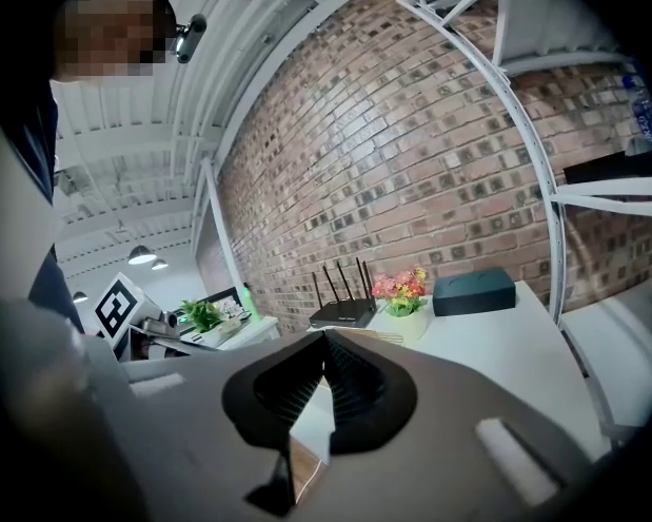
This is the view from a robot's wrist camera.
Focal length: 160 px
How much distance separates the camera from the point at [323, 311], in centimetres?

68.8 cm

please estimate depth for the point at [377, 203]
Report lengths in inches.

23.1 in

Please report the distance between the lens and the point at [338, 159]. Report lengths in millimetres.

631 mm

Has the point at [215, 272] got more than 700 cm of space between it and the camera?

no

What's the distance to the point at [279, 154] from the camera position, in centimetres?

84.6 cm

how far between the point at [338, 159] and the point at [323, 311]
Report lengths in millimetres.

682 mm

